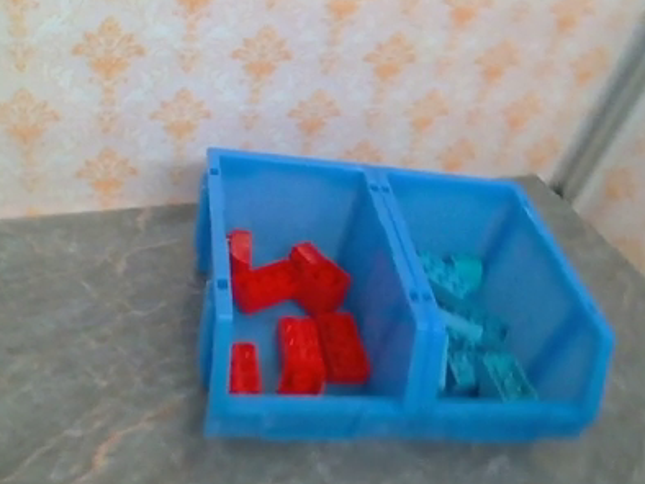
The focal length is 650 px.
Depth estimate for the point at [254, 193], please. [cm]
59.0

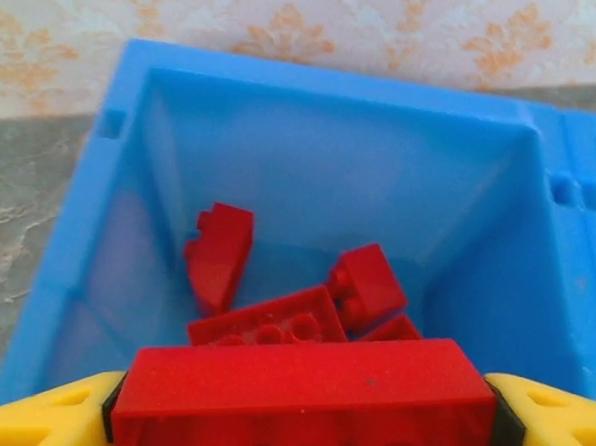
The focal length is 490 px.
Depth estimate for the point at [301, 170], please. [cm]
19.6

